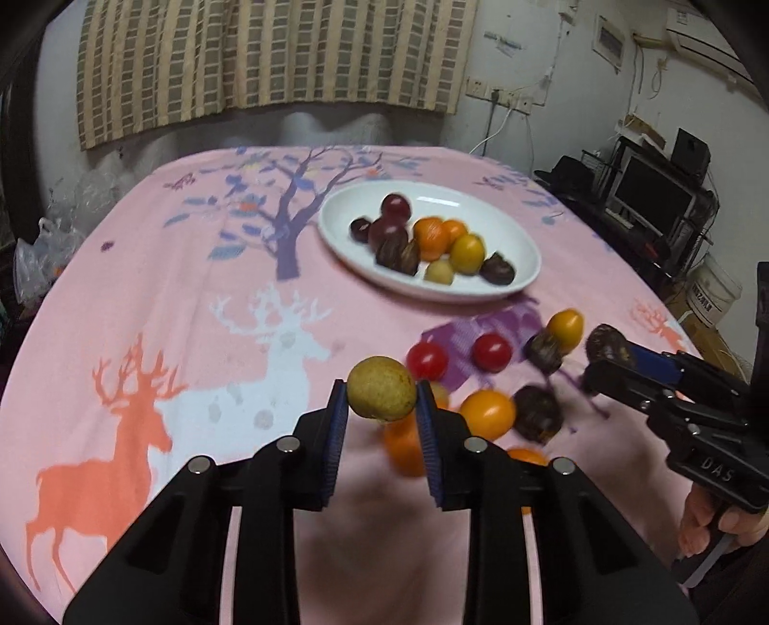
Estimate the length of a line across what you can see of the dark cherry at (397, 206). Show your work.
Real size ≈ 3.6 cm
Endpoints: (382, 201), (411, 212)
Size in pixels = sqrt((411 - 382)^2 + (212 - 201)^2) = 31 px
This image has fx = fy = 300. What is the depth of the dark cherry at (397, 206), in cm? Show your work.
Distance = focal length * real size / size in pixels = 300 * 3.6 / 31 = 34.8 cm
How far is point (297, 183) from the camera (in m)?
0.424
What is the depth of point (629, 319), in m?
0.288
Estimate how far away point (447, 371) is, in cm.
21.6
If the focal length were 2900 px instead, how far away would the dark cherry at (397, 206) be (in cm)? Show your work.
Distance = focal length * real size / size in pixels = 2900 * 3.6 / 31 = 336.8 cm
